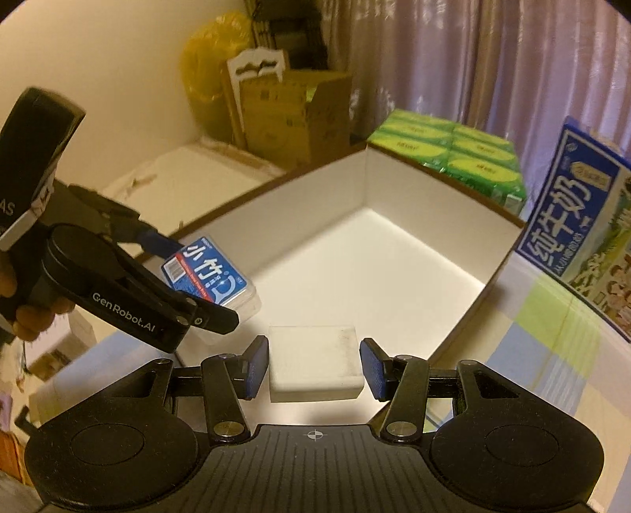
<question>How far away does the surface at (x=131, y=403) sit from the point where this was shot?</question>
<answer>Close to 58 mm.</answer>
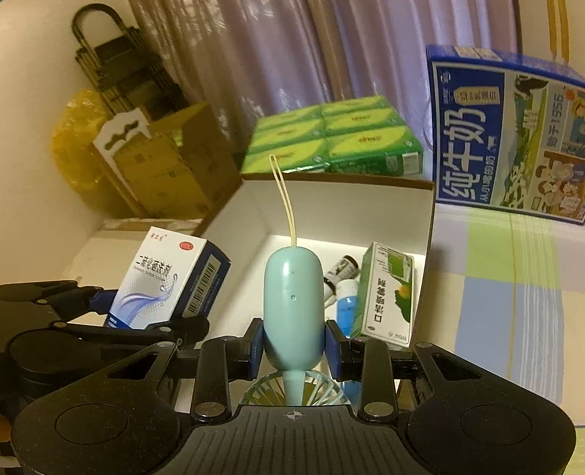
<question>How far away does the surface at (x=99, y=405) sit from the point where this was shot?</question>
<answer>Close to 46 mm.</answer>
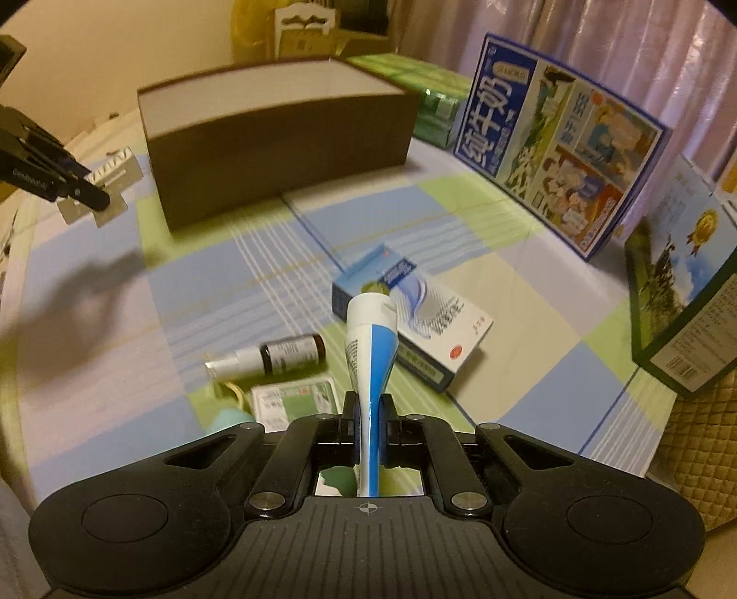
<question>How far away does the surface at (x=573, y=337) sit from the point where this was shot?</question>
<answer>Close to 322 mm.</answer>
